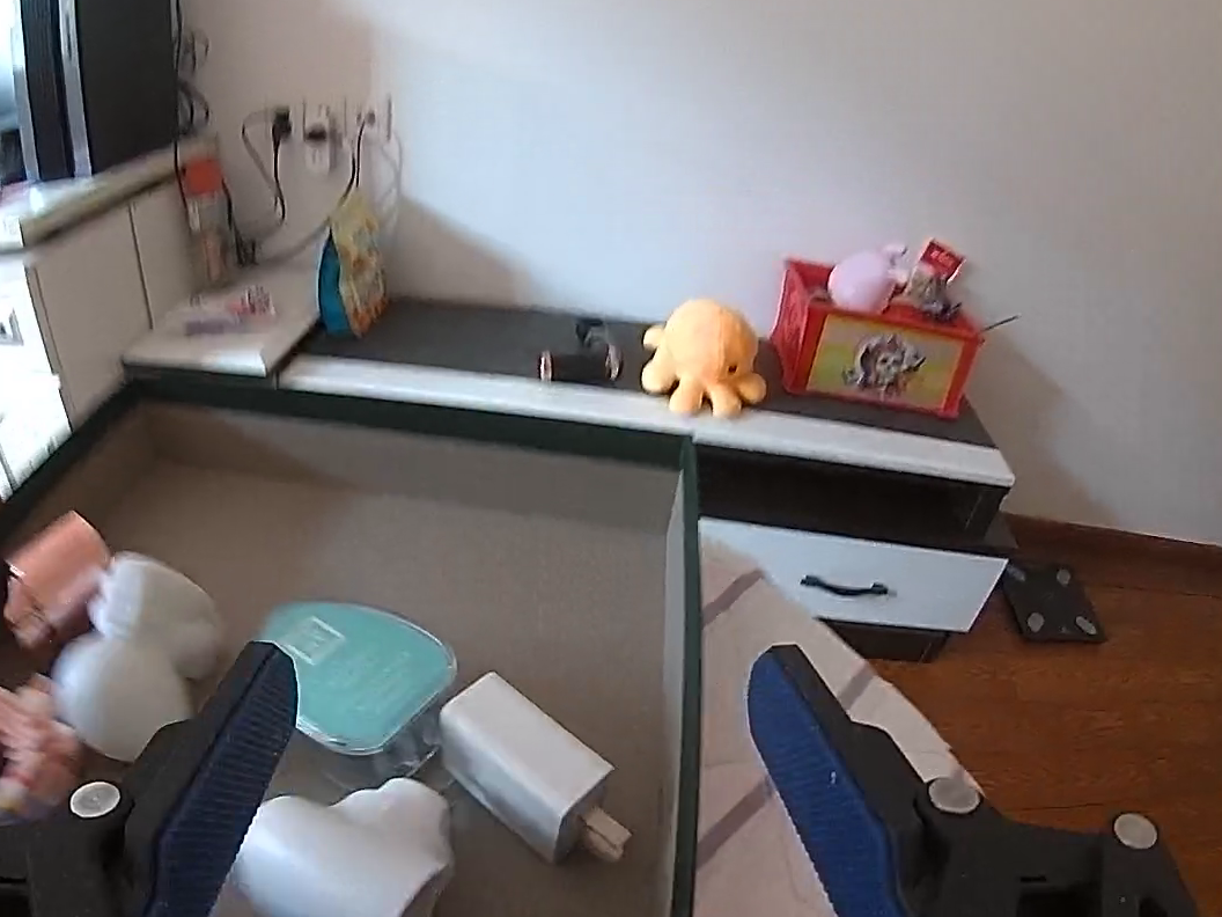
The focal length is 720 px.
The estimated width of the orange plush is 15.3 cm.
The white charger at [515, 761] lies at a distance from the orange plush at [701, 349] of about 90.3 cm.
Comparing the orange plush with the white charger at [515, 761], the nearer to the camera is the white charger.
